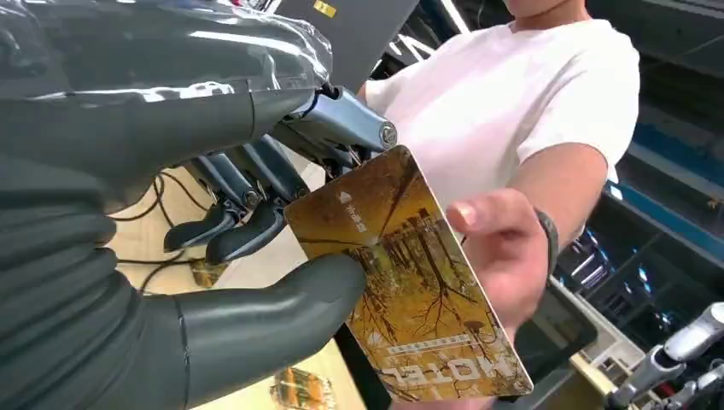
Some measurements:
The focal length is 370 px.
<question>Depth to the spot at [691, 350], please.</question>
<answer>From where the picture was taken, the spot at [691, 350] is about 144.8 centimeters away.</answer>
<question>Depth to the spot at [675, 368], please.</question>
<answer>From where the picture was taken, the spot at [675, 368] is about 144.6 centimeters away.</answer>
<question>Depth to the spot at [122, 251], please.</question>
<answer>From where the picture was taken, the spot at [122, 251] is about 40.3 centimeters away.</answer>
